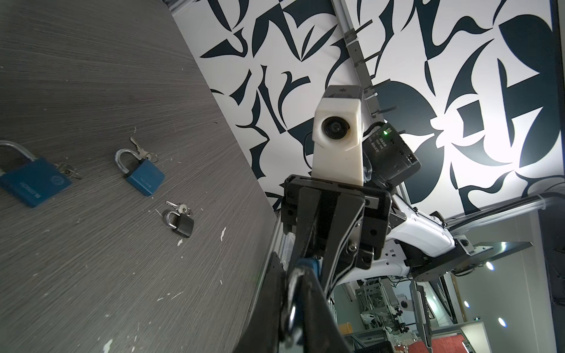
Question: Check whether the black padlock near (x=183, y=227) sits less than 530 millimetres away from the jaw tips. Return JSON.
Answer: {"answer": true}

